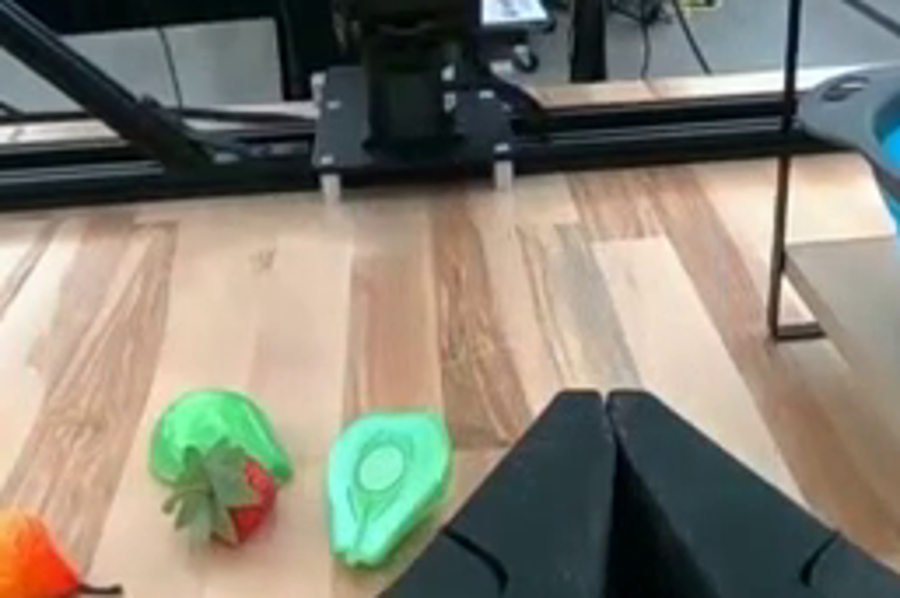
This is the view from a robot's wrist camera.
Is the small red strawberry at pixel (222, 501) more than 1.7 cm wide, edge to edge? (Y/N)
Y
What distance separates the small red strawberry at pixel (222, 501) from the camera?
405 mm
